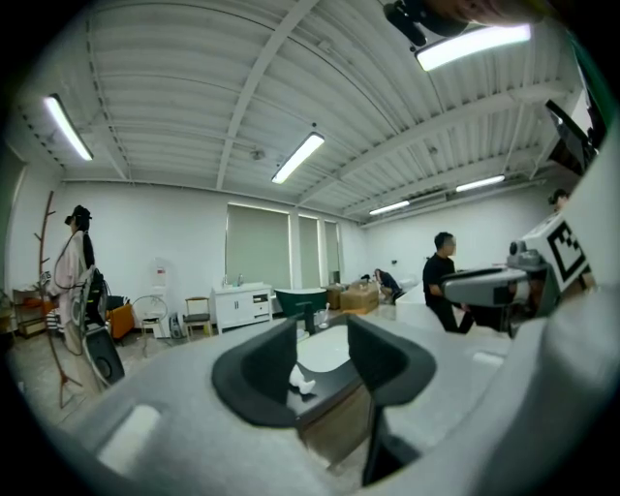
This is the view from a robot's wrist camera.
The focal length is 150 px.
The bottle at pixel (298, 379) is at a depth of 0.36 m.
Relative to the camera, the point at (258, 320) sits at a depth of 2.30 m.
Seen from the camera, the point at (302, 210) lies at a depth of 3.92 m.
The point at (387, 219) lies at roughly 4.53 m from the camera.
The z-distance from the camera to the point at (429, 169) is 2.37 m.
Of the point at (297, 139) and the point at (326, 180), nearest the camera position is the point at (297, 139).
